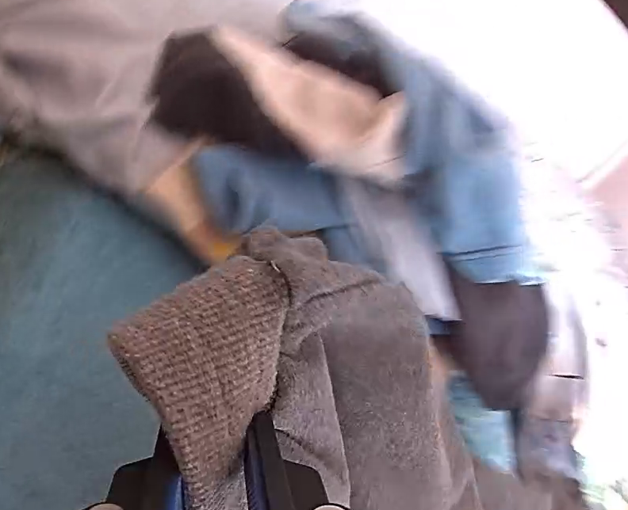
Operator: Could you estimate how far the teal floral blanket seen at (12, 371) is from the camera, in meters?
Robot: around 0.247 m
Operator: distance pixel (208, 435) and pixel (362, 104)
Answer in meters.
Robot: around 0.301 m
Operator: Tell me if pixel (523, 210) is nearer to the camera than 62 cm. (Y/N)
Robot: Y
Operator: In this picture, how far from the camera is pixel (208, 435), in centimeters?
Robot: around 9.7 cm
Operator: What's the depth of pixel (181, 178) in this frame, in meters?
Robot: around 0.344 m
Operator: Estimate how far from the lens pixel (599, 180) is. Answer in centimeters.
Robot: around 179.2 cm
